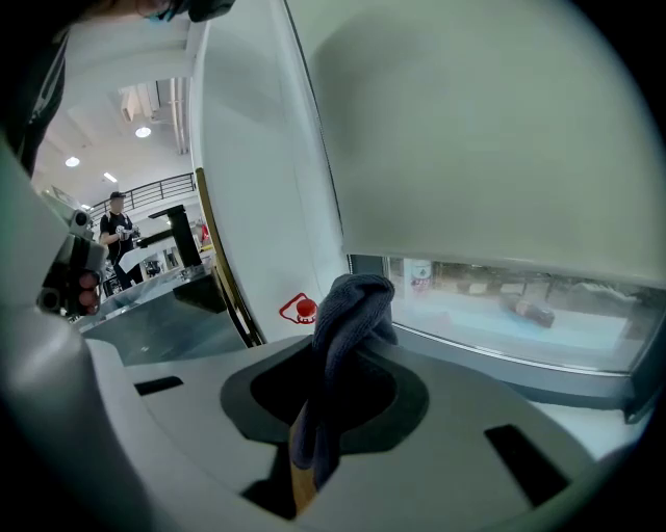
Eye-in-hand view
Depth to the point at (398, 233), please. No need to be exact. Say it as you would aloud.
Two hundred thirty-four millimetres.

In three-dimensional space, how far apart are the point at (394, 159) and the cloth located at (342, 334)? No need to be exact. Say it as you would aloud.
Two hundred thirty-six millimetres.

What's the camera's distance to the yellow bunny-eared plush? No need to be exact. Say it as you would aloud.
Yellow bunny-eared plush not found.

Is the point at (305, 211) or the point at (360, 349) the nearer one?
The point at (360, 349).

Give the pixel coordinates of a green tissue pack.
Can't see any green tissue pack.

